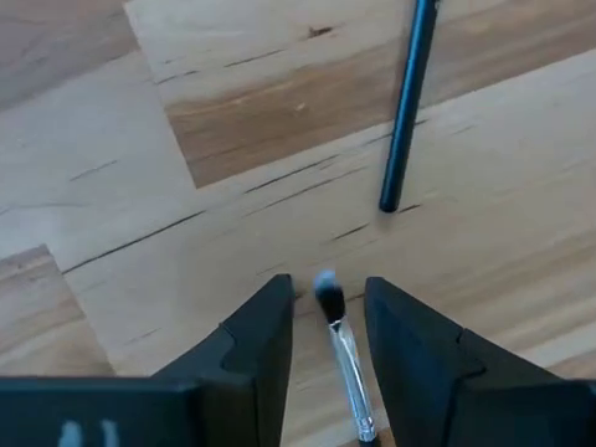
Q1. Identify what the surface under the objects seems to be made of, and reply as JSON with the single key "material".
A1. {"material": "wood"}

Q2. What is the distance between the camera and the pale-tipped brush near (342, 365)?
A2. 10.9 centimeters

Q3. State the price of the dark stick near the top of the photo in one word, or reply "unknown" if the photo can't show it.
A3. Unknown

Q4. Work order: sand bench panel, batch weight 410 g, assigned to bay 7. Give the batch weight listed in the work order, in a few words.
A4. 410 g

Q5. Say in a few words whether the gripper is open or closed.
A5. It's open.

